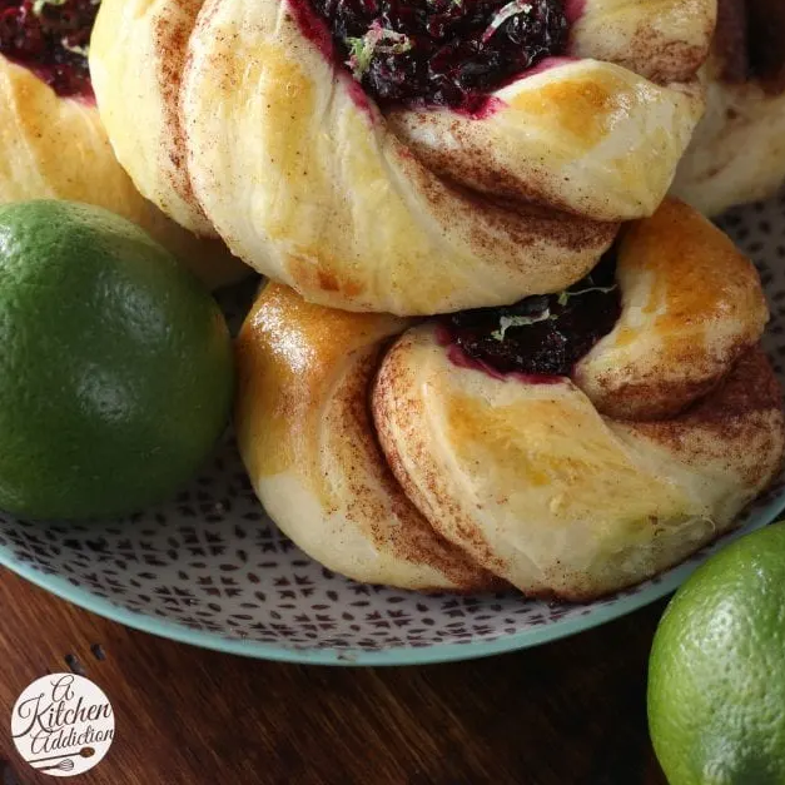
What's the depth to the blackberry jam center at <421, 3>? 14.1 inches
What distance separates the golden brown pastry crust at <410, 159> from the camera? 13.8 inches
